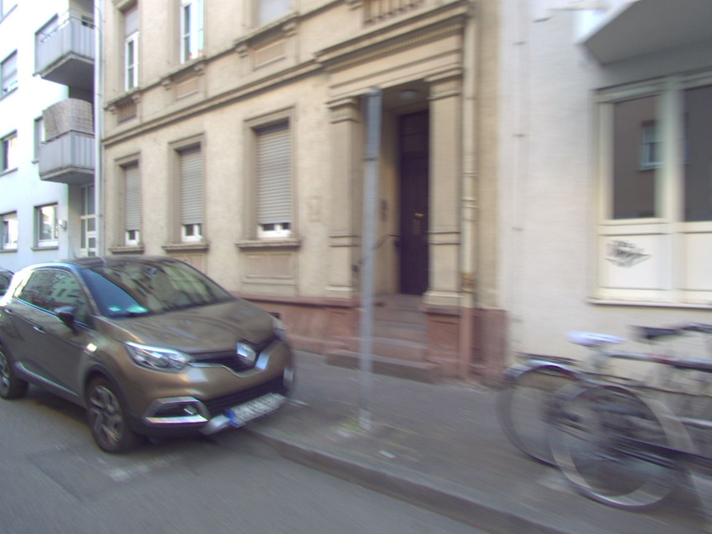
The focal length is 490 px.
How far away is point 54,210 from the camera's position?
16.8 meters

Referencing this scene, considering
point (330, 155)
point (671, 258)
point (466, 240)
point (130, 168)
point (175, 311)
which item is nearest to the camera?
point (175, 311)

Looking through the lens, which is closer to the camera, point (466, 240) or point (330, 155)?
point (466, 240)

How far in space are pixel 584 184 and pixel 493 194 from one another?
0.96 m

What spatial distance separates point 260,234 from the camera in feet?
28.2

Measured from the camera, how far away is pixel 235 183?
8638mm

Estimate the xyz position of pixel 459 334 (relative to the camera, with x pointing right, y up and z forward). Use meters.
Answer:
(1.20, -0.78, 5.84)

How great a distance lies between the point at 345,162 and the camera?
698 cm

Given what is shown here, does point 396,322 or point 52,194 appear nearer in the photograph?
point 396,322

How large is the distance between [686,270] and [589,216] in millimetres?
960

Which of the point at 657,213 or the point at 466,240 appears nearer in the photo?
the point at 657,213

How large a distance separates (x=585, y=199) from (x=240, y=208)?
5.61 metres

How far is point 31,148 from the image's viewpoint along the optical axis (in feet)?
50.3

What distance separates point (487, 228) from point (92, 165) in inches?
413

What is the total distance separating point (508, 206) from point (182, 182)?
7.01 meters

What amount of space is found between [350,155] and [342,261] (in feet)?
4.82

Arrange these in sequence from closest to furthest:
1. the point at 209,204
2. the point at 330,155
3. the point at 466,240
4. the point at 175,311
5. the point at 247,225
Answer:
the point at 175,311 → the point at 466,240 → the point at 330,155 → the point at 247,225 → the point at 209,204

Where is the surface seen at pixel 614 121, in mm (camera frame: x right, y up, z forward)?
(2599, 1427, 5060)

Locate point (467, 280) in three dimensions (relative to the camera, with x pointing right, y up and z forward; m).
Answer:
(1.28, -0.15, 5.75)

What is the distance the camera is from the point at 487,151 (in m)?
5.73

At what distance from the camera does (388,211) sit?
7720mm

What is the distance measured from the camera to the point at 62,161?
11955mm

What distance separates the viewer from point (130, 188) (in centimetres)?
1148
